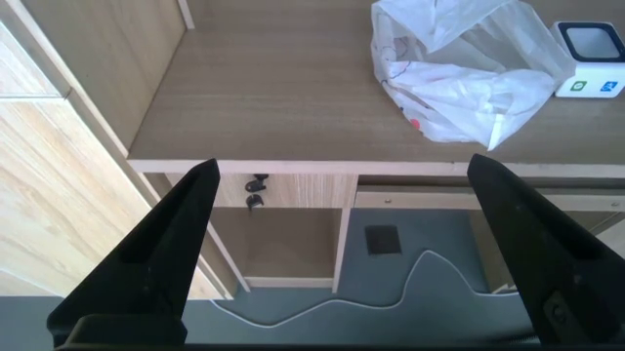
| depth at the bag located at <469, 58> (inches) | 20.9 |
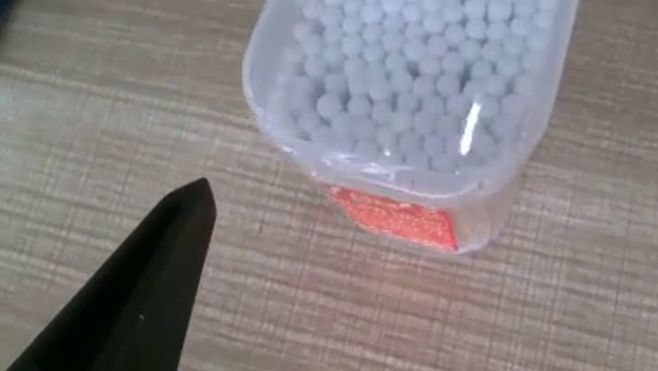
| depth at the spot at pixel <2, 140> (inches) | 8.4 |
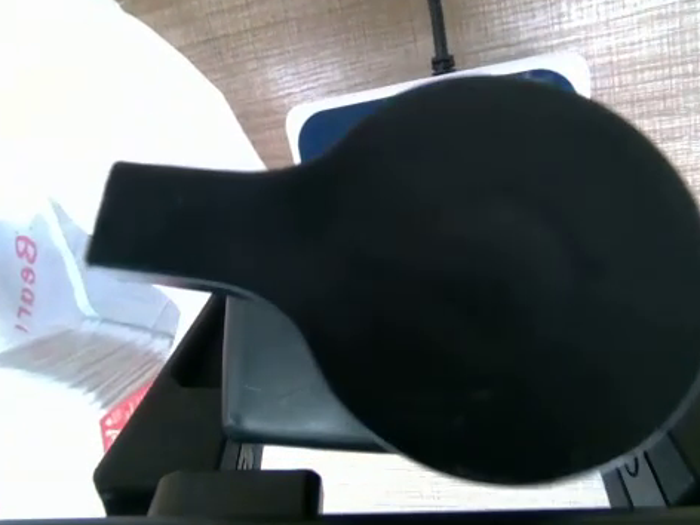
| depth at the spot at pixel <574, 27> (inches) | 6.9 |
